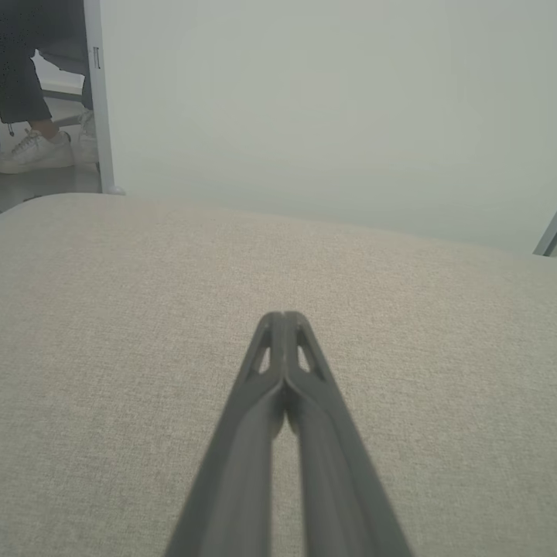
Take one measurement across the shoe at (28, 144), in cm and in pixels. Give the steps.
True span ≈ 15.5 cm
Endpoints: (27, 130), (32, 170)
Apparent span = sqrt((32 - 27)^2 + (170 - 130)^2) = 40 px
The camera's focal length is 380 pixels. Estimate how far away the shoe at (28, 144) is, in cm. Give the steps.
Depth = focal length * true span / apparent span = 380 * 15.5 / 40 = 147.2 cm
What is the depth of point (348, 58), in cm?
66.9
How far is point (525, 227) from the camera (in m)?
0.84
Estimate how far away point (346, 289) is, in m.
0.37
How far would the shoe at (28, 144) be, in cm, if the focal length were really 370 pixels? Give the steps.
Depth = focal length * true span / apparent span = 370 * 15.5 / 40 = 143.4 cm
